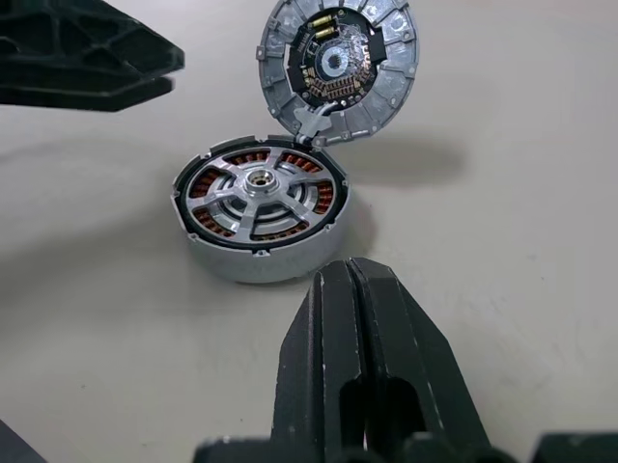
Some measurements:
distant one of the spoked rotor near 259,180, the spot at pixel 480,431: the spoked rotor near 259,180
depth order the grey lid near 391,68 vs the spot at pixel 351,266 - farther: the grey lid near 391,68
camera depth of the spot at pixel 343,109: 8.5 inches
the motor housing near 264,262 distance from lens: 7.1 inches
